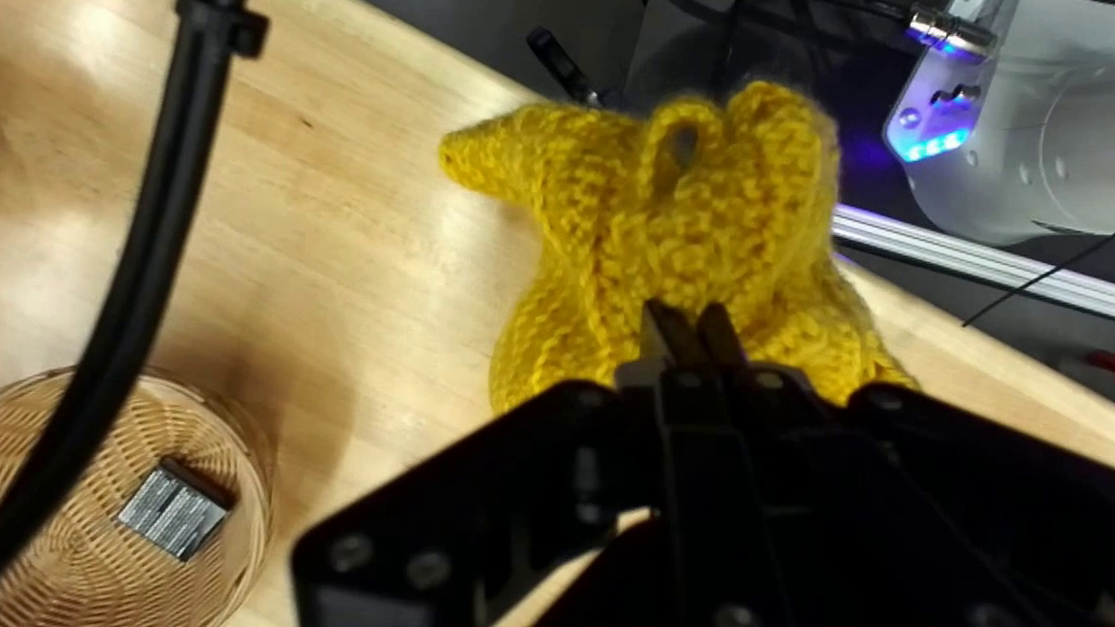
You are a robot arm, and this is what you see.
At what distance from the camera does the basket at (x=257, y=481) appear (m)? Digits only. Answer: 0.344
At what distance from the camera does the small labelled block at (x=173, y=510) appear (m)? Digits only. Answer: 0.383
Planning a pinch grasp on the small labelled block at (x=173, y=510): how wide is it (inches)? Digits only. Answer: 1.8
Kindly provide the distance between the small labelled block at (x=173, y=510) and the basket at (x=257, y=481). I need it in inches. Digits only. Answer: 3.1
